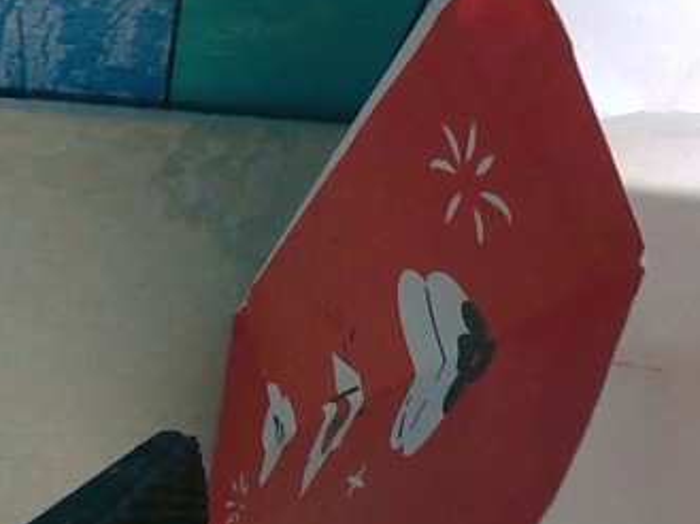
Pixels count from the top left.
- which nearer pixel x=86, y=514 vs pixel x=239, y=107: pixel x=86, y=514
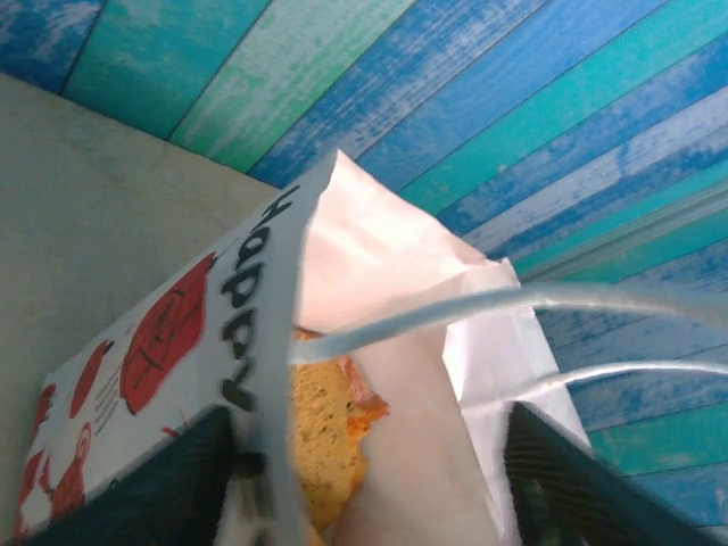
- which nearer pixel x=274, y=76 vs pixel x=580, y=117: pixel x=274, y=76
